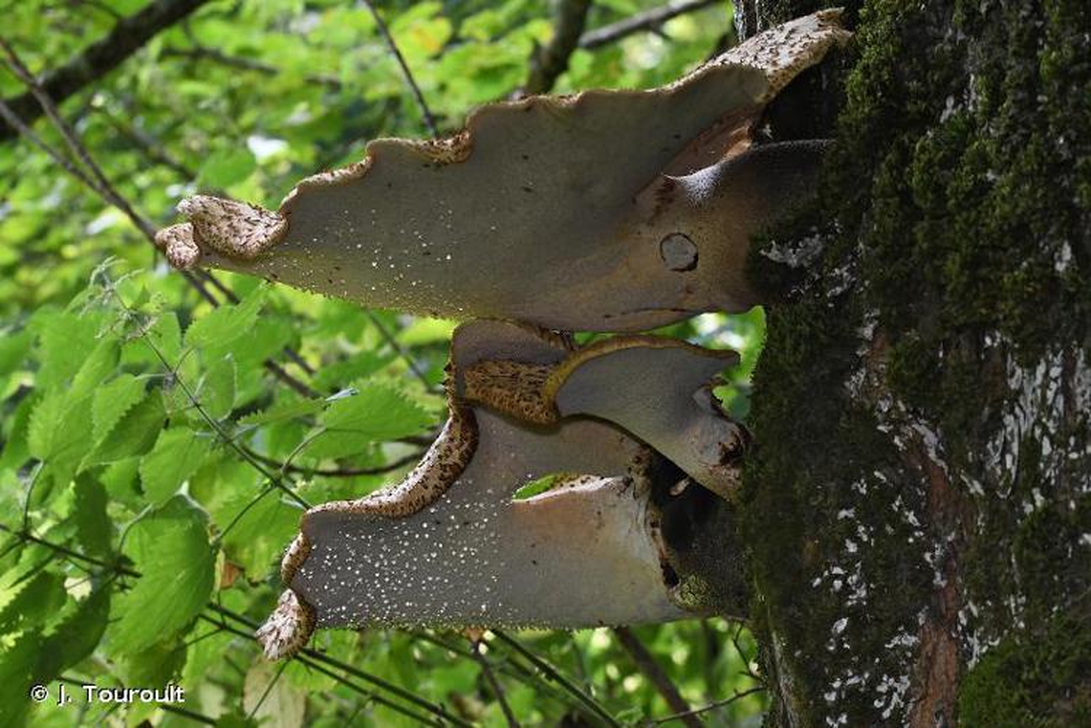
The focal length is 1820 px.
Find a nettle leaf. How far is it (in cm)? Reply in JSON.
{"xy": [165, 575], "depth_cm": 83.9}
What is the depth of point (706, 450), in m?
0.69
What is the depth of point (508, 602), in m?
0.73
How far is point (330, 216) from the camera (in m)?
0.65
